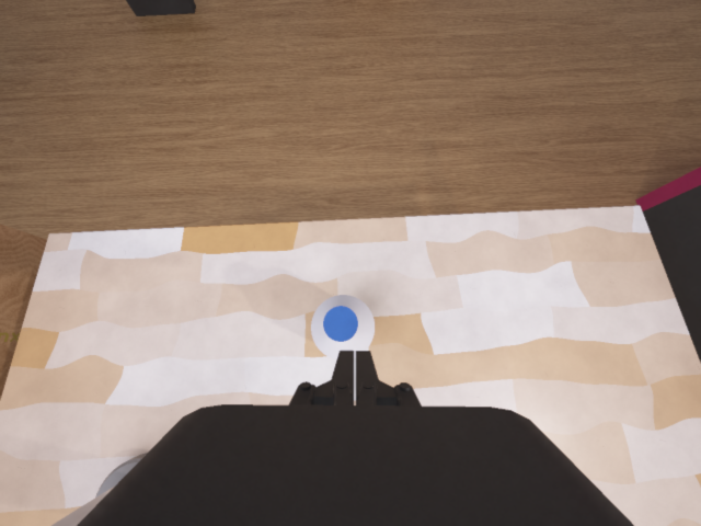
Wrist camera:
distance camera the bottle at (342, 326)
Answer in meters. Roughly is fine. Answer: 0.2 meters.
What distance separates the surface at (600, 155) from the camera? Answer in meters. Roughly is fine. Answer: 1.2 meters.
How far apart, point to point, are the surface at (92, 483) and the bottle at (342, 326)? Answer in meters. Roughly is fine. Answer: 0.4 meters.
is the surface at (236, 71) closer than 3 meters to the camera Answer: Yes.
Which lies at a shorter distance from the camera: the surface at (25, 195) or the surface at (92, 483)? Answer: The surface at (92, 483).
